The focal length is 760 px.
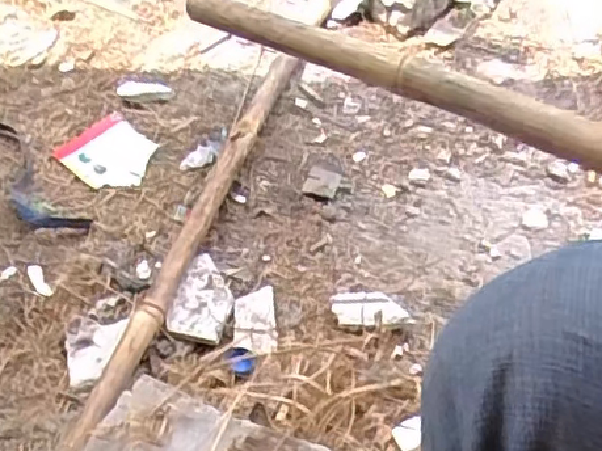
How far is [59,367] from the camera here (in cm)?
83.3

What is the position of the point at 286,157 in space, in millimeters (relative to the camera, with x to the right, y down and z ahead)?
(-19, -88, 998)

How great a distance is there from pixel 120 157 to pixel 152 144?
48 mm

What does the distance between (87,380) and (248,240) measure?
0.250 m

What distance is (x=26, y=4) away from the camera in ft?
4.197

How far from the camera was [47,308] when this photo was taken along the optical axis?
872mm

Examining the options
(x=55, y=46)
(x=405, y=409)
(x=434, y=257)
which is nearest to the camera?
(x=405, y=409)

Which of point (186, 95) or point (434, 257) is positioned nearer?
point (434, 257)

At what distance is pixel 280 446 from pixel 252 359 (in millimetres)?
137

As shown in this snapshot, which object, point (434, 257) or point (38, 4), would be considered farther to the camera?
point (38, 4)

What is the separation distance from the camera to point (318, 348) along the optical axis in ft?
2.575

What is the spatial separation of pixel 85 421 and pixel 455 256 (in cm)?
42.8

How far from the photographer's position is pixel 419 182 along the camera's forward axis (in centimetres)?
94.8

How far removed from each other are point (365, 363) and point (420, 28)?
0.576 meters

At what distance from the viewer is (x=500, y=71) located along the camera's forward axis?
108.6 cm

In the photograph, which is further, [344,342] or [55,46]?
[55,46]

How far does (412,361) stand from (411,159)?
0.988 feet

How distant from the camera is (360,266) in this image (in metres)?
0.870

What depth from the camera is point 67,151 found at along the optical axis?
1.036m

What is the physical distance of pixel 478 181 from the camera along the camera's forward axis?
94.5 centimetres

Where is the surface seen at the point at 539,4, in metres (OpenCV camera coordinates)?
(0.360, -0.334, 1.164)

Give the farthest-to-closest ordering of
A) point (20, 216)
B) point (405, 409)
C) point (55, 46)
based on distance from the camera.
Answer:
point (55, 46) → point (20, 216) → point (405, 409)

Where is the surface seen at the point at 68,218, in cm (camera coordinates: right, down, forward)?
(-29.0, -0.9, 94.8)
